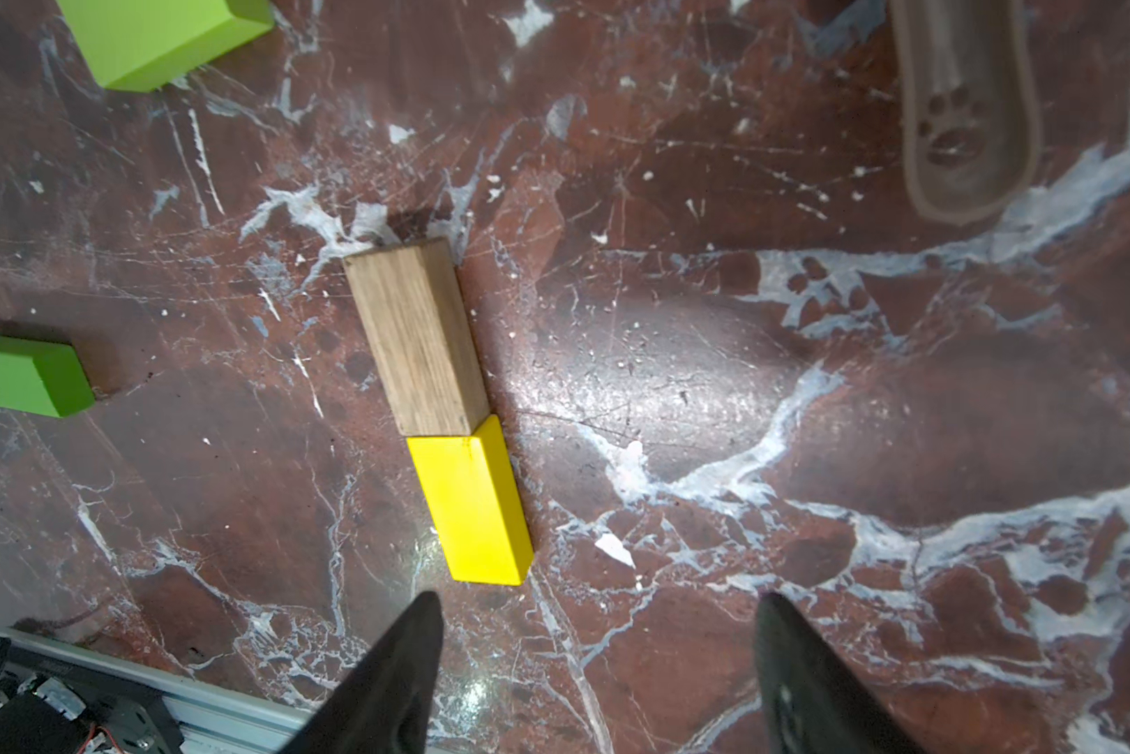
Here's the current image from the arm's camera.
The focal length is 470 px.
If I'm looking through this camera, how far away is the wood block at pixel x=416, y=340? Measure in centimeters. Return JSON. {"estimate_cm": 14.8}
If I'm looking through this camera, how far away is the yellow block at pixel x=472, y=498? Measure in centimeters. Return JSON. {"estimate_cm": 16.6}
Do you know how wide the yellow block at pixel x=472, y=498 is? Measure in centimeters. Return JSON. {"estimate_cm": 3.3}
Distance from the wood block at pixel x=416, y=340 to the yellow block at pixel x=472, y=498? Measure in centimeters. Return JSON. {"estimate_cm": 5.6}
